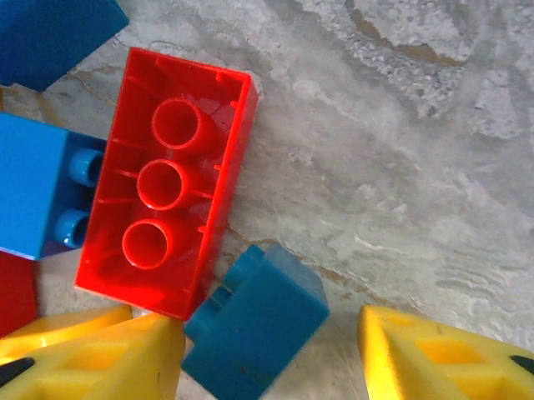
To decrease the gap between the small blue plastic brick at (255, 321) and the long red plastic brick at (167, 217) by moving only the small blue plastic brick at (255, 321), do I sweep it left or right in the image?
a. right
b. left
Answer:
b
A person stands across from the camera looking straight at it. To that person, is the long red plastic brick at (167, 217) on the left or right side of the small blue plastic brick at (255, 321)?
a. right
b. left
Answer:
a
